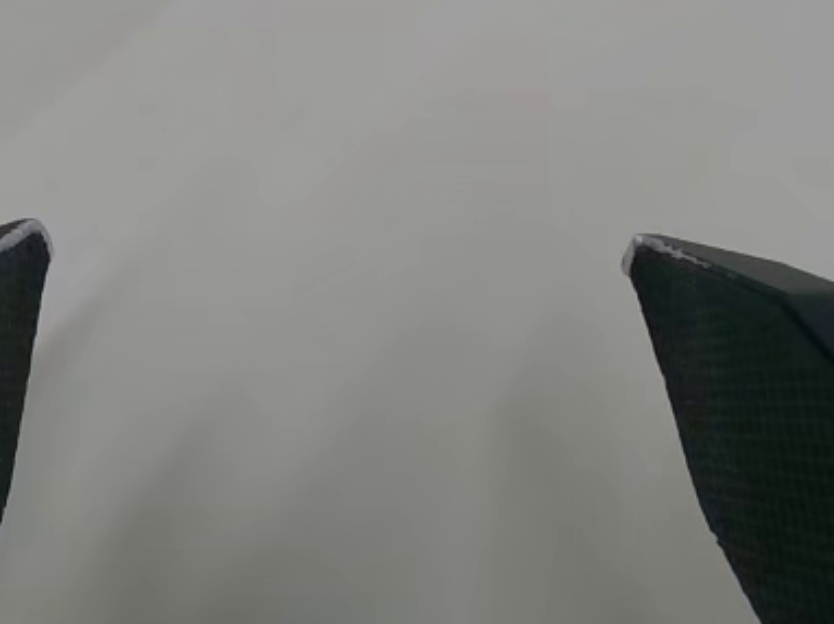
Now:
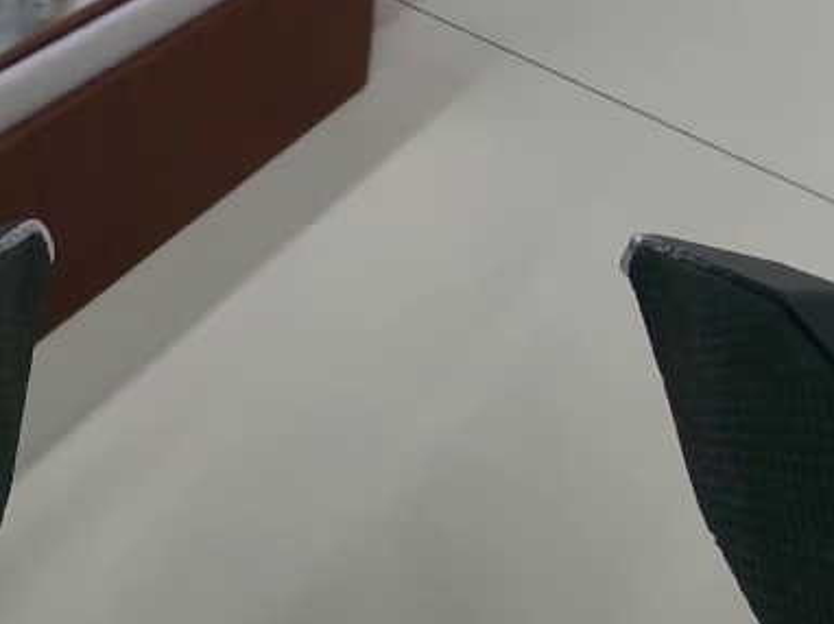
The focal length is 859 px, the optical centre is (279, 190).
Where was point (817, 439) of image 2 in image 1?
on the gripper
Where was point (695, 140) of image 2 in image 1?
out of view
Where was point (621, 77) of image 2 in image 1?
out of view
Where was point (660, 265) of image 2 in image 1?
on the gripper
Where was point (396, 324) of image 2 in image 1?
out of view
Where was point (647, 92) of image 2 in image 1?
out of view
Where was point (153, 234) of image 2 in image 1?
out of view
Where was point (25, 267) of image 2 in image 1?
on the gripper
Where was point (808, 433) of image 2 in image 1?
on the gripper
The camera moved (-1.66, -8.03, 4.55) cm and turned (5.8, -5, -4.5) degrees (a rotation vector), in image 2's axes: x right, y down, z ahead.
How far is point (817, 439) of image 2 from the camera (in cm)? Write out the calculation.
Same point in image 1: it moves with the camera, so can't triangulate
Depth ~ 6.9 cm
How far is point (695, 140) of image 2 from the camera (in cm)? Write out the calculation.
Same point in image 1: out of view, so can't triangulate
Depth ~ 22.4 cm
